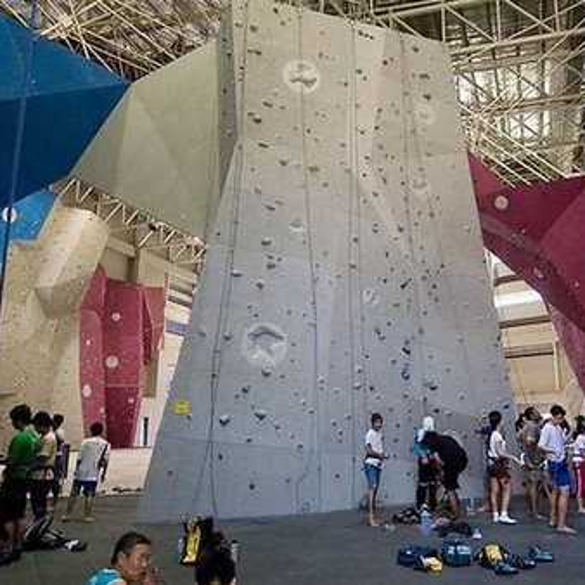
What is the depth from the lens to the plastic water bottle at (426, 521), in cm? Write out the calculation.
Opposite edges: (425, 505), (425, 536)
True span across the view ~ 26.3 cm
Apparent span = 536 - 505 = 31 px
Focal length ~ 670 px
Depth = focal length * true span / apparent span = 670 * 26.3 / 31 = 568.4 cm
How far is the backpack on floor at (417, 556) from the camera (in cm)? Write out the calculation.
Opposite edges: (396, 555), (438, 555)
True span across the view ~ 28.3 cm
Apparent span = 438 - 396 = 42 px
Depth = focal length * true span / apparent span = 670 * 28.3 / 42 = 451.5 cm
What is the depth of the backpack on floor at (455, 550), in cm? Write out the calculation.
Opposite edges: (440, 552), (473, 552)
True span across the view ~ 22.1 cm
Apparent span = 473 - 440 = 33 px
Depth = focal length * true span / apparent span = 670 * 22.1 / 33 = 448.7 cm
